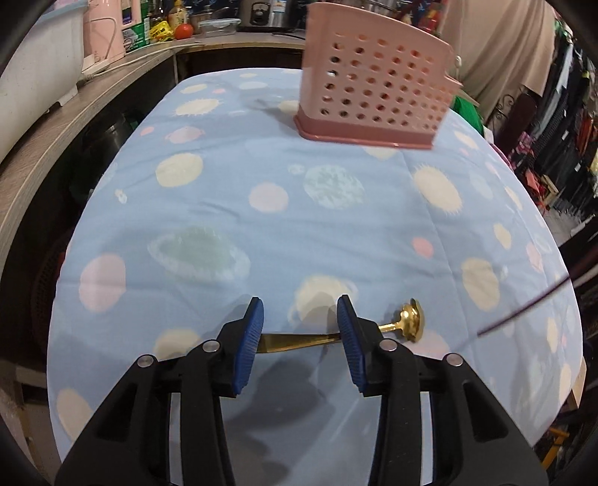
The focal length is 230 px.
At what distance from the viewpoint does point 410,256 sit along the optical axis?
0.517 ft

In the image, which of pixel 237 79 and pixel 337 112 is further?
pixel 237 79

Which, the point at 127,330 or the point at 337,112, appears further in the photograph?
the point at 337,112

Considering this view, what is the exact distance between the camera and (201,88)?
294mm

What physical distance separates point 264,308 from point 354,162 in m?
0.16

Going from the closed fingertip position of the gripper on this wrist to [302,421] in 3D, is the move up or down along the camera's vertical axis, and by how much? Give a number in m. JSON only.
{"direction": "down", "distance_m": 0.059}

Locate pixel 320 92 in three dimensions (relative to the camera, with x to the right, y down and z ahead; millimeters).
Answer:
(20, -140, 181)

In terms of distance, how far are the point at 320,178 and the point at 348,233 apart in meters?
0.06

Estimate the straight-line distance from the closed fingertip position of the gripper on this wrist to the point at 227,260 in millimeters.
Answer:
52

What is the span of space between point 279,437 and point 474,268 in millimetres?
196

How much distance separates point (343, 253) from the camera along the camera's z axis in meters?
0.15

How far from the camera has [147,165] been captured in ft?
0.58

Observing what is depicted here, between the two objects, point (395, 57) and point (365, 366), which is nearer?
point (365, 366)

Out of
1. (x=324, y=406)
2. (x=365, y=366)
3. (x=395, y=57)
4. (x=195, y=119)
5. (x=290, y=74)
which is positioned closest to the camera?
(x=365, y=366)

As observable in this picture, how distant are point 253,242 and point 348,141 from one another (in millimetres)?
155

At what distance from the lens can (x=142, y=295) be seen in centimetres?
11.7

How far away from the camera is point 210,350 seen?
2.86 inches

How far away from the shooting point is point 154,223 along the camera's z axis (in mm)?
145

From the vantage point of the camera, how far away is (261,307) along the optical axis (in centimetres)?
11.7

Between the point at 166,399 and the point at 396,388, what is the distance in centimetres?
7.9

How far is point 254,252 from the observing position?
5.69 inches

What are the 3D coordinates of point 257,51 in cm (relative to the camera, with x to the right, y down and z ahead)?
(-12.3, -55.5, 49.0)

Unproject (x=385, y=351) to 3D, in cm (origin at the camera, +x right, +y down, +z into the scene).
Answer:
(3.1, 3.9, 7.2)

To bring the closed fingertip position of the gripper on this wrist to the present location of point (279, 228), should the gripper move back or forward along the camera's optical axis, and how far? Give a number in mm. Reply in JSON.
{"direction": "forward", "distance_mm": 26}

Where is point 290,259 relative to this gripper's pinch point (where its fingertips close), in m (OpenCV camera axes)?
(-0.006, -0.024, 0.014)

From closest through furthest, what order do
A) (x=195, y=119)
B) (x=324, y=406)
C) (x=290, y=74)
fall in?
(x=324, y=406)
(x=195, y=119)
(x=290, y=74)

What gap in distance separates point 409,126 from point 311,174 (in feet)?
0.47
